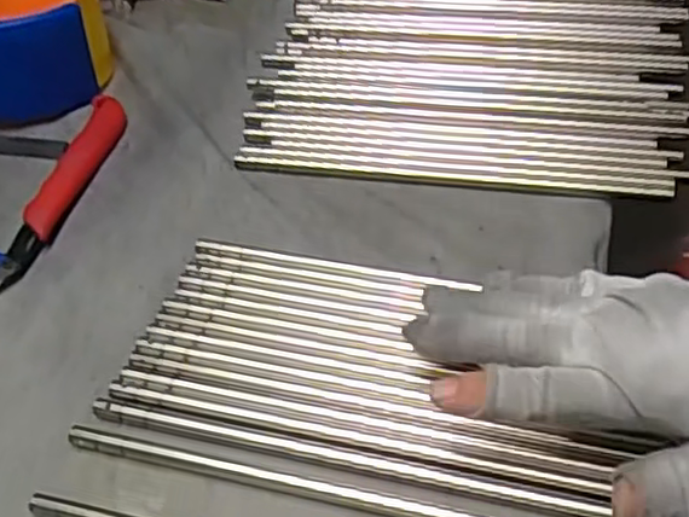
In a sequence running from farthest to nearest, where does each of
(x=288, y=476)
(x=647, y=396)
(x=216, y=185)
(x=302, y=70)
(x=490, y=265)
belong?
(x=302, y=70) > (x=216, y=185) > (x=490, y=265) > (x=288, y=476) > (x=647, y=396)

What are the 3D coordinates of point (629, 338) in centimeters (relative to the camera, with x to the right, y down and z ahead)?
(10.0, 2.8, 27.5)

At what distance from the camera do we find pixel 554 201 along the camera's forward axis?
1.326ft

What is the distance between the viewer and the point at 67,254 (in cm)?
40.2

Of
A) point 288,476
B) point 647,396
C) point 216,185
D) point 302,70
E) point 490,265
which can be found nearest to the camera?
point 647,396

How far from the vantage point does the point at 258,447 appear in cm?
31.3

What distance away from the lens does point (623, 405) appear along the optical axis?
0.866ft

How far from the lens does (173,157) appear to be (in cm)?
44.7

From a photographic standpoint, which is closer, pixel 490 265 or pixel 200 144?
pixel 490 265

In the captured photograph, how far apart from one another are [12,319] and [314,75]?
235mm

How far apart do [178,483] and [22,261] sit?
0.503 feet

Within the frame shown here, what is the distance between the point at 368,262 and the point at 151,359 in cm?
10.7

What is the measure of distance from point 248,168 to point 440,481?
0.214 metres

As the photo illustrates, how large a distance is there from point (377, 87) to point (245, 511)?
301 millimetres

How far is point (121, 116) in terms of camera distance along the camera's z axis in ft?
1.575

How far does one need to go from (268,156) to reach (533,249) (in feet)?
0.511

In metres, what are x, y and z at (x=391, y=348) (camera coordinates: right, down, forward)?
(0.020, 0.039, 0.339)

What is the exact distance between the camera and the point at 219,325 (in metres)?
0.357

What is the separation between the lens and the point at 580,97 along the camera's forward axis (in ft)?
1.683

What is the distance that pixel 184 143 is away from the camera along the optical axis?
1.493 ft

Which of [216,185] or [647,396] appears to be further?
[216,185]

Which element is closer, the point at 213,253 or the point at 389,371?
the point at 389,371

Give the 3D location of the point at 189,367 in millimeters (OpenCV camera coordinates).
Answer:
(-67, 47, 343)
